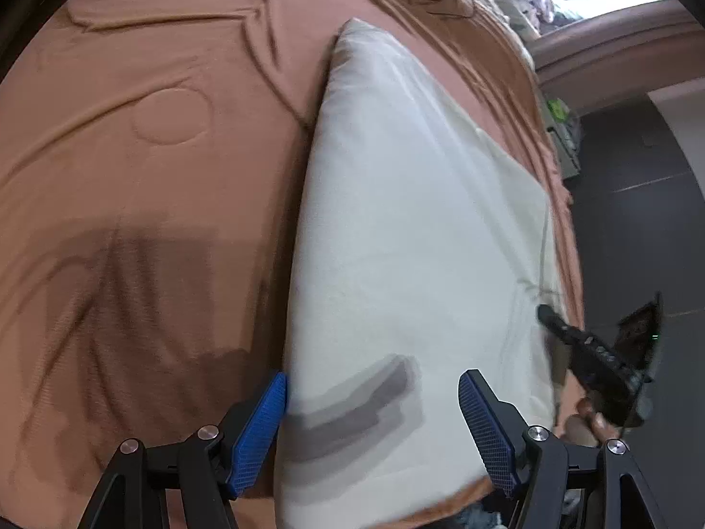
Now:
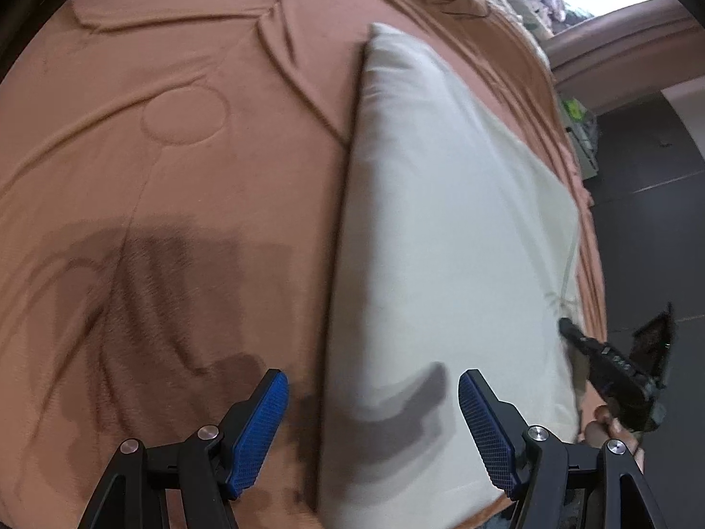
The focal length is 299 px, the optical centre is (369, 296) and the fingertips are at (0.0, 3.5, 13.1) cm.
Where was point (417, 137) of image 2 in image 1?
[381, 133]
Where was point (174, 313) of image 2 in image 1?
[160, 303]
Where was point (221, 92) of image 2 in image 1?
[206, 93]
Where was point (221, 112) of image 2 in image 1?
[205, 113]
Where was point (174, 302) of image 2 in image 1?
[160, 293]
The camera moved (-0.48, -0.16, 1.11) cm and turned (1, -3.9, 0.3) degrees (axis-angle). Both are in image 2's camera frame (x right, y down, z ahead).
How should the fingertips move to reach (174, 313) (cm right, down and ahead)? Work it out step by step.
Match in image 1: (160, 303)
Lens distortion: too large to triangulate
Depth by eye ≈ 11.1 cm
Right of the camera ≈ -8.6 cm
Down from the camera ≈ 0.7 cm
Offset = (right, down, depth) - fingertips = (-8.6, 0.7, 11.1) - (0.0, 3.5, 13.1) = (-8.6, -2.8, -2.0) cm
Between the fingers? no
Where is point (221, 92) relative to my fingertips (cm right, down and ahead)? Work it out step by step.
Match in image 1: (206, 93)
Lens distortion: too large to triangulate
Depth by eye ≈ 13.0 cm
Right of the camera ≈ -8.8 cm
Down from the camera ≈ -12.2 cm
Offset = (right, down, depth) - fingertips = (-8.8, -12.2, 13.0) - (0.0, 3.5, 13.1) = (-8.8, -15.7, -0.1) cm
Between the fingers? no
